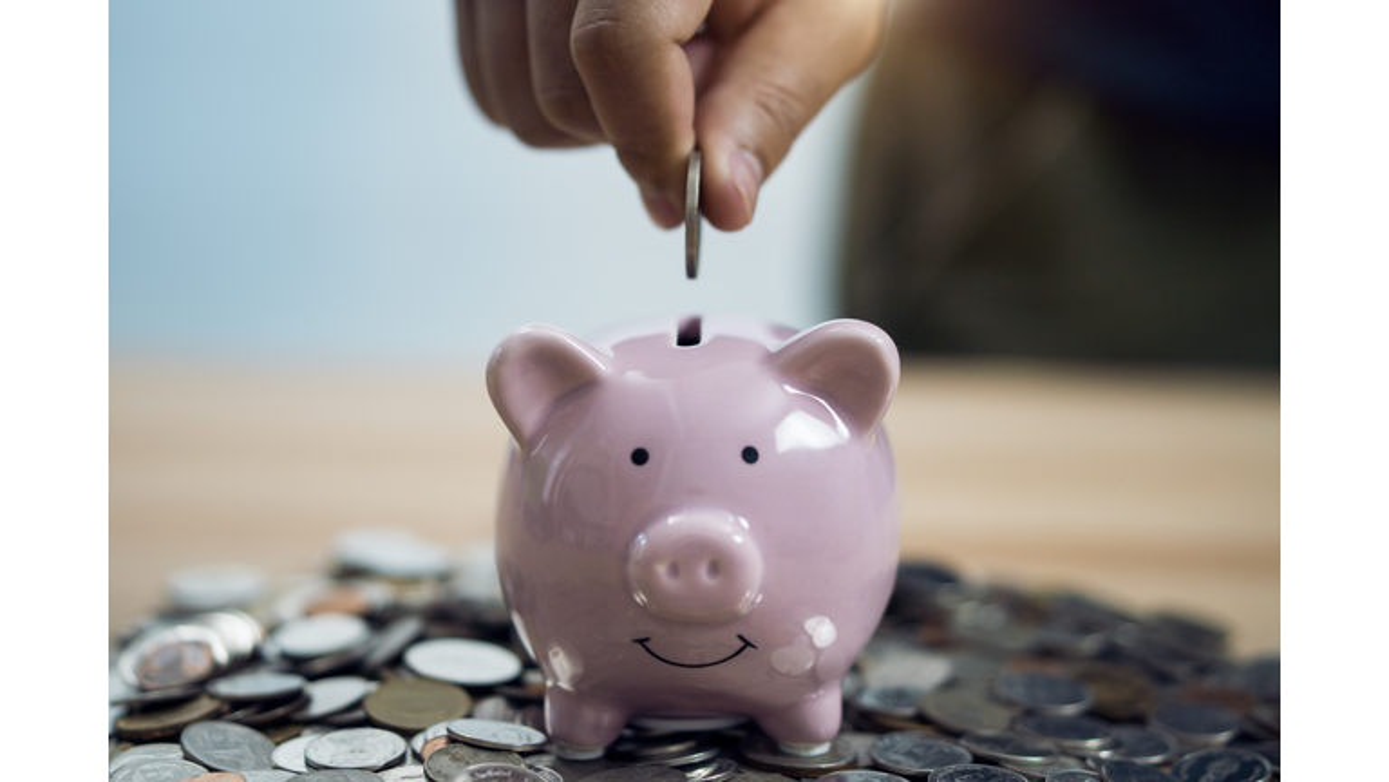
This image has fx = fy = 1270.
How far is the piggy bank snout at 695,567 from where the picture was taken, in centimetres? 22.2
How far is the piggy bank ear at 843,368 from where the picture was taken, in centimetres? 23.9
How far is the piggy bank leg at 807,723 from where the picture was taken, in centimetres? 25.1
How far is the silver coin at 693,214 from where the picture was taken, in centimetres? 26.4
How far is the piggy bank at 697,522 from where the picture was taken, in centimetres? 22.3
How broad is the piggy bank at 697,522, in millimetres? 75
